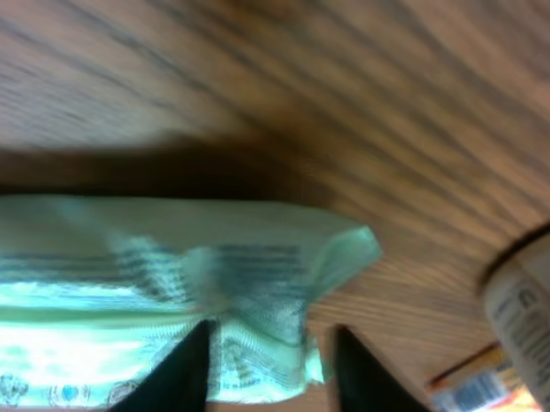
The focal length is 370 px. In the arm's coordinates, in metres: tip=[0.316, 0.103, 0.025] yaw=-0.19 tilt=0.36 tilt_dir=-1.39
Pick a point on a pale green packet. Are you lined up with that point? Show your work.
Pale green packet: at (67, 282)
Where the gripper would land: (270, 317)
Error right in the image ≈ -0.048 m
Error up in the image ≈ 0.016 m
Image right, in the arm's axes = (cos(yaw), sin(yaw)) = (cos(-0.19), sin(-0.19)) = (0.982, -0.189)
Image up, in the arm's axes = (-sin(yaw), cos(yaw)) = (0.189, 0.982)
Move = error right × image right + error up × image up = -0.048 × (0.982, -0.189) + 0.016 × (0.189, 0.982) = (-0.044, 0.025) m
Target = tip + move = (0.316, 0.103) + (-0.044, 0.025) = (0.272, 0.128) m
Length of the move = √((-0.044)² + 0.025²) = 0.051 m
Lined up (within 0.02 m)? 0.051 ≥ 0.02, so no
